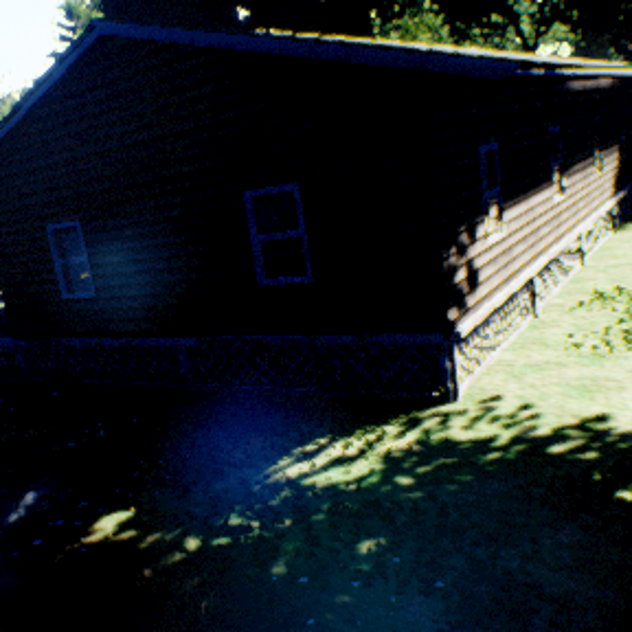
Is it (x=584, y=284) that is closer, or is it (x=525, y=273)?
(x=525, y=273)

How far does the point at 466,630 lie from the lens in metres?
5.89

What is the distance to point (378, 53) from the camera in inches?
377

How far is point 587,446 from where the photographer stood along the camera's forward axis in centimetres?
909

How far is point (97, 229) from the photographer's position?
13.4 meters

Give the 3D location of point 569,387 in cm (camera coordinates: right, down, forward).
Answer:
(355, 107, 1114)

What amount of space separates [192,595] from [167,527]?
136 cm

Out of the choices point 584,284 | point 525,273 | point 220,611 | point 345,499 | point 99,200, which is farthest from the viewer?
point 584,284

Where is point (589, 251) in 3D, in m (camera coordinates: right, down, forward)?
(7.03, -1.67, 20.82)

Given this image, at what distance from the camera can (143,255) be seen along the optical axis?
13.0 metres

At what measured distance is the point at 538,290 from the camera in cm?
1587

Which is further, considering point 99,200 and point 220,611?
point 99,200

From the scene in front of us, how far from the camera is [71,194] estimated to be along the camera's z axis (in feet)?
44.3

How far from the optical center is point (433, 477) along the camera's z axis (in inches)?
341

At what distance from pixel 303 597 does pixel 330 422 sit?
4.48 m

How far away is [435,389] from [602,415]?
7.33 feet

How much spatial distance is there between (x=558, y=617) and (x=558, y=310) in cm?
1034

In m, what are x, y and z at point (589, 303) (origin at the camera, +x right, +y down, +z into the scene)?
(5.34, -0.19, 15.73)

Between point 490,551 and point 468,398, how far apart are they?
433cm

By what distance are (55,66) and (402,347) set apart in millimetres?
7727

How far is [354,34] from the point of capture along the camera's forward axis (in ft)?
184

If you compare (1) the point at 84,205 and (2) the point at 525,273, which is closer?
(1) the point at 84,205

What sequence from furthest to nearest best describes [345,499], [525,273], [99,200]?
1. [525,273]
2. [99,200]
3. [345,499]
